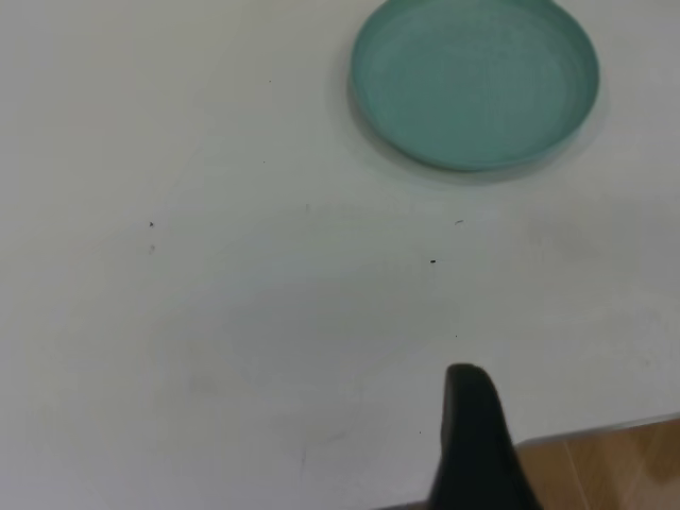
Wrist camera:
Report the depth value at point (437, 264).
46.7 cm
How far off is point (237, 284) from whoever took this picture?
46.4 cm
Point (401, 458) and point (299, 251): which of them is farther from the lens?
Point (299, 251)
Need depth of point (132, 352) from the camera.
44.4 cm
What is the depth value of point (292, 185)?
50.0 cm
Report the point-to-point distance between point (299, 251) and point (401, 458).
16.2 cm
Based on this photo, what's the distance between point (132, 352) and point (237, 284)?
8.4 cm
